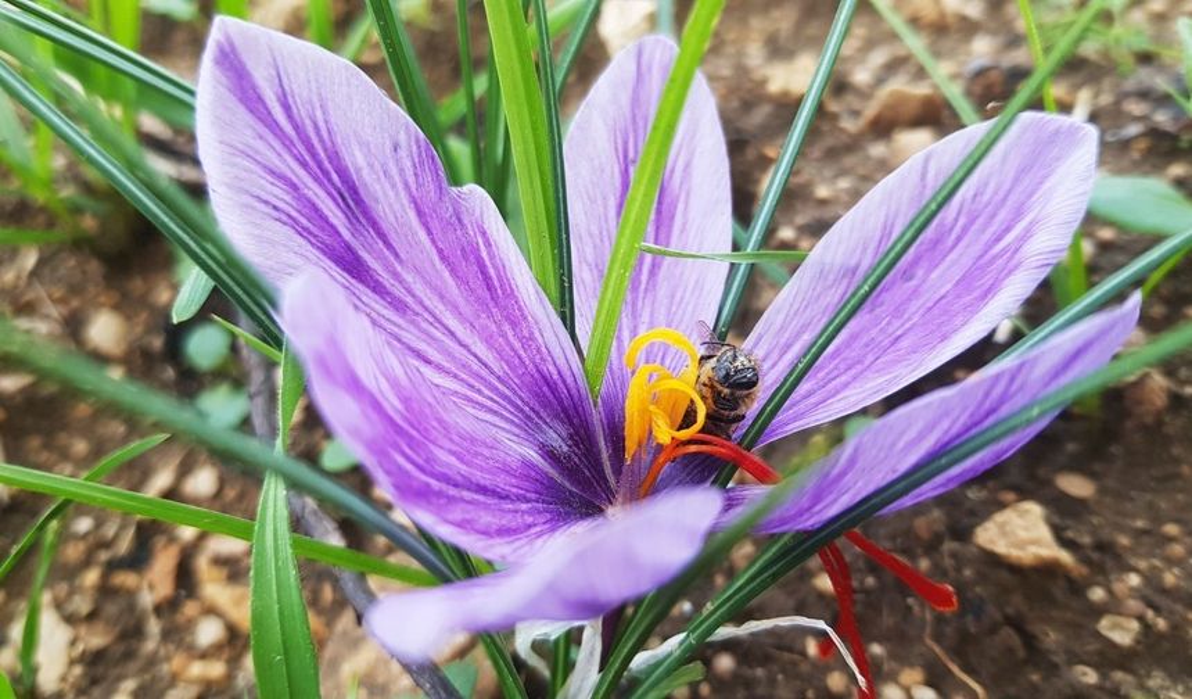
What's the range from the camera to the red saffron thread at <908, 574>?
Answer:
roughly 3.6 inches
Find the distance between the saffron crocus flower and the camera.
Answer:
roughly 3.9 inches
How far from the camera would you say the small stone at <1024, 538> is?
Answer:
roughly 5.2 inches
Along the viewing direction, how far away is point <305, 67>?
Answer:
roughly 3.5 inches
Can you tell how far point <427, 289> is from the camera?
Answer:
roughly 3.7 inches
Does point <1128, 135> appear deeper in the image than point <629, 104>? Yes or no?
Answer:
yes
